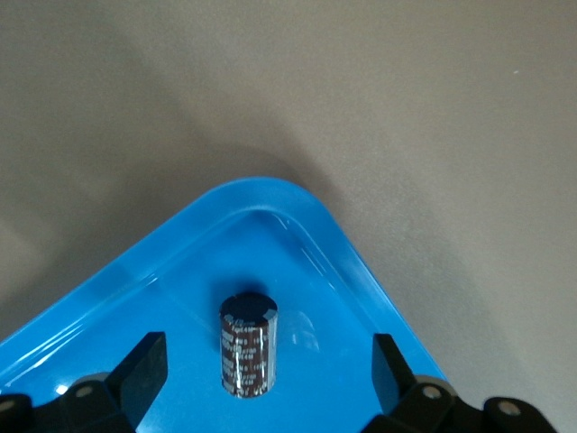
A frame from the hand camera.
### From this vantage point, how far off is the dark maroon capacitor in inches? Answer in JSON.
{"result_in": 6.8}

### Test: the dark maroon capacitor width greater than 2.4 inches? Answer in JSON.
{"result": false}

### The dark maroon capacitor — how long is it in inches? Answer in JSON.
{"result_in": 2.1}

